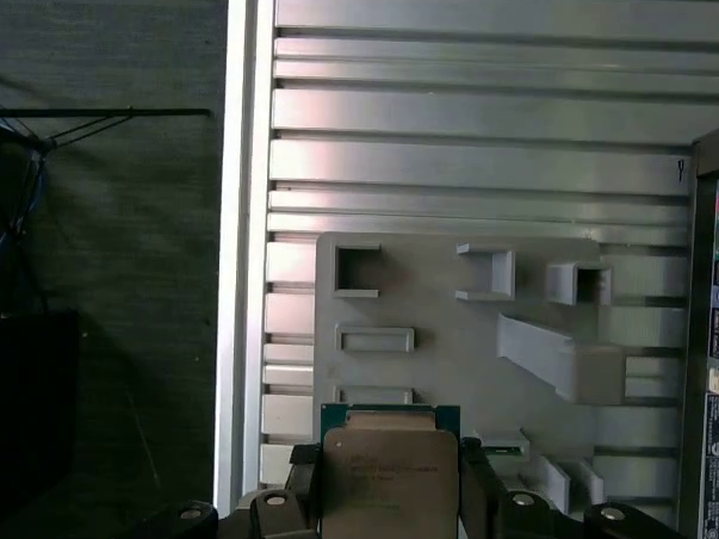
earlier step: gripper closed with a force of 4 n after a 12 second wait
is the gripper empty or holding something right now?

holding something

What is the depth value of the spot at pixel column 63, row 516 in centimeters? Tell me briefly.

The camera is 123.0cm from the spot at pixel column 63, row 516.

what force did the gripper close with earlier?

4 n

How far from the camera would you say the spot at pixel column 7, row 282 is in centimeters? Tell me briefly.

Looks like 120.7cm.

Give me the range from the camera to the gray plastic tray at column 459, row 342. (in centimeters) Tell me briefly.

36.2cm, roughly.

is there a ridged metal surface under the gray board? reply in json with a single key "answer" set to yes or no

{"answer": "yes"}

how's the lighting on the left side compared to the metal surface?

the left side is dark and shadowy while the metal surface is much brighter.

